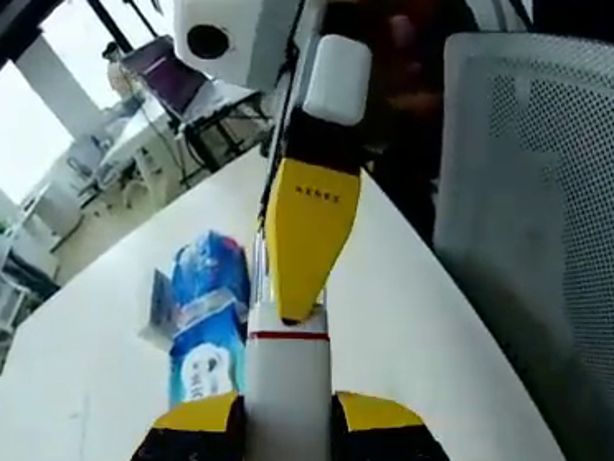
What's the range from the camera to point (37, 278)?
264.7cm

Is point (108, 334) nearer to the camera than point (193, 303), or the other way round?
point (193, 303)

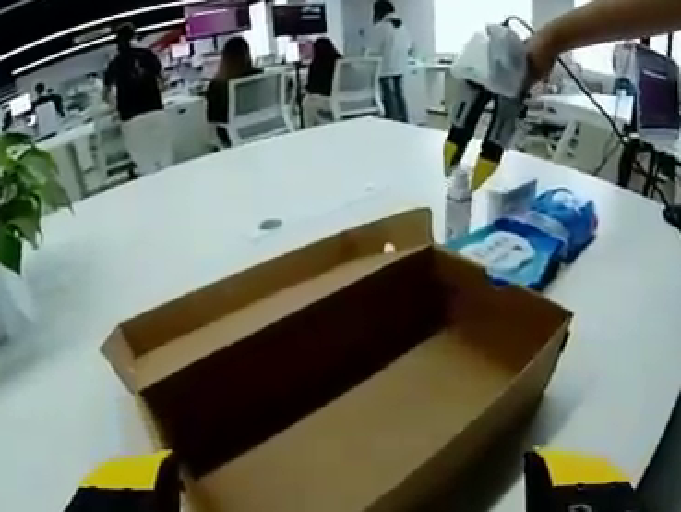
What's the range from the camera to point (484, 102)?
42.4cm

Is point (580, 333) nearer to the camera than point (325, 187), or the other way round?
point (580, 333)

